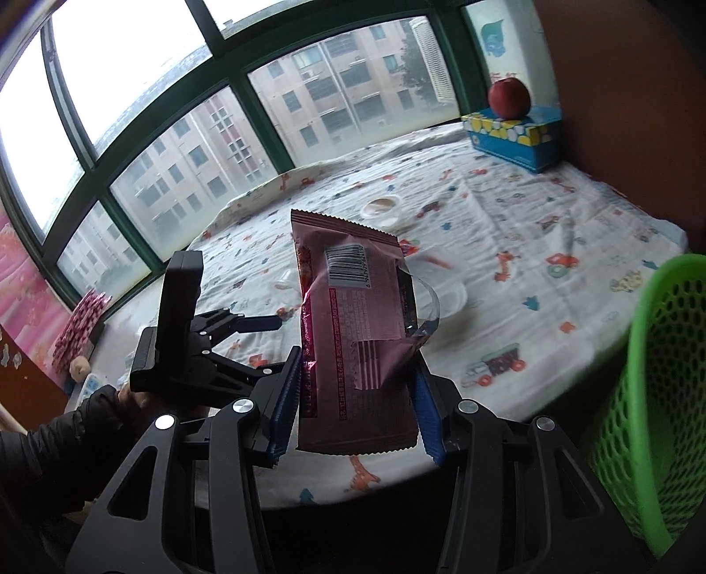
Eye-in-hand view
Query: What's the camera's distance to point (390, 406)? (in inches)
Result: It's 4.2 inches away.
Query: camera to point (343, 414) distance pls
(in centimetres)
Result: I'd estimate 10.1 centimetres.
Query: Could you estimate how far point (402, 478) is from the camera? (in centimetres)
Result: 15.6 centimetres, roughly.
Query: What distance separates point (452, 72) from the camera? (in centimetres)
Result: The depth is 60.0 centimetres.
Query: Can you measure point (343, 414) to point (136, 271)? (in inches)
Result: My estimate is 44.9 inches.
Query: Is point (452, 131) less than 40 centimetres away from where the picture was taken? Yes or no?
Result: No
